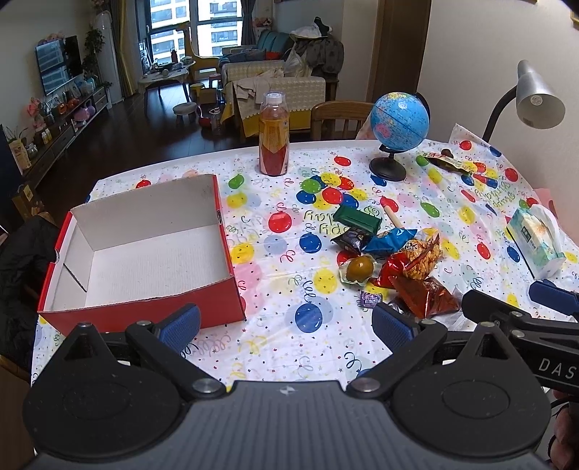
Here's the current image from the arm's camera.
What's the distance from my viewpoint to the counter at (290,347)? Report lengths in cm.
33.8
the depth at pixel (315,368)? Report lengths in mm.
318
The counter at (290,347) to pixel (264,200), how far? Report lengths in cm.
30.3
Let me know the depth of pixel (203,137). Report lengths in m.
2.353
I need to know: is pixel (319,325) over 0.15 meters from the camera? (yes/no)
Yes
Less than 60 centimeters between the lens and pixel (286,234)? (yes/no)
Yes
